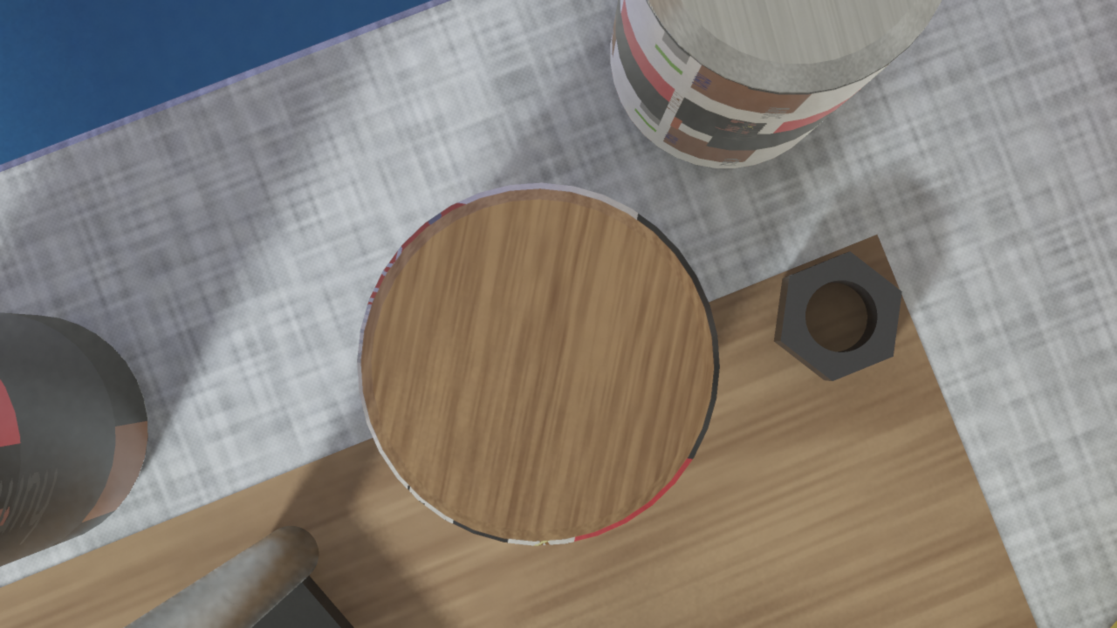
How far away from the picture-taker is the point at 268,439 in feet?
1.407

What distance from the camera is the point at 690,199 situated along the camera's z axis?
16.92 inches

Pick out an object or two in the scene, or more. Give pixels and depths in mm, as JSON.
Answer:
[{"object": "jar", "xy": [538, 364], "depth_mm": 311}]

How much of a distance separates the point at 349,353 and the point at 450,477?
4.87 inches

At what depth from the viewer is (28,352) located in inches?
13.90

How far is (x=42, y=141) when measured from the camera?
1.180m

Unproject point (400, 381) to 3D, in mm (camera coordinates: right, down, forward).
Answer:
(-27, 11, 311)

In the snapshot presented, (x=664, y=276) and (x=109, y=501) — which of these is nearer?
(x=664, y=276)

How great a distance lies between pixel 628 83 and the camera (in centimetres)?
39.0

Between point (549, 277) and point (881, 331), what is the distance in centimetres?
12.8

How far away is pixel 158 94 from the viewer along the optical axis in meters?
1.181

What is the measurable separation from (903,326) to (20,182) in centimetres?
20.8

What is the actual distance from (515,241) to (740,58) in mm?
49

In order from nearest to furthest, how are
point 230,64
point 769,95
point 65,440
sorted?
point 769,95 → point 65,440 → point 230,64

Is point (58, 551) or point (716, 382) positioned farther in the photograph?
point (58, 551)

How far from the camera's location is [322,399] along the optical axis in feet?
1.407

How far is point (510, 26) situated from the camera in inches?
16.96

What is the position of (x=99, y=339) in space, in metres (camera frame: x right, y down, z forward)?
(-0.105, 0.006, 0.420)
